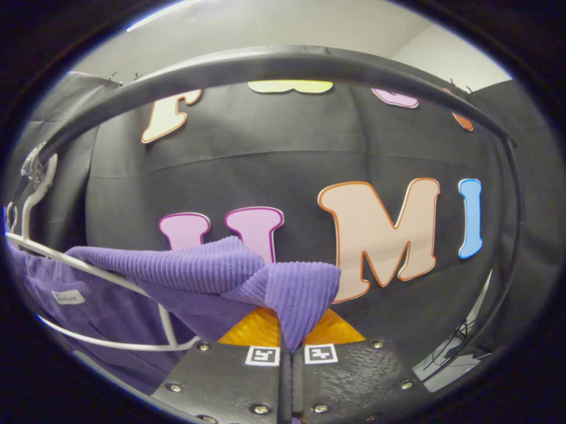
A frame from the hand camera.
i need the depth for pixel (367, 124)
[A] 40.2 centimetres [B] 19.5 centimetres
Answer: A
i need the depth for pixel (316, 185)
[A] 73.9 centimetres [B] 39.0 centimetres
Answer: B
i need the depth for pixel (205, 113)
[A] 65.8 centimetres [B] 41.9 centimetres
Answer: B
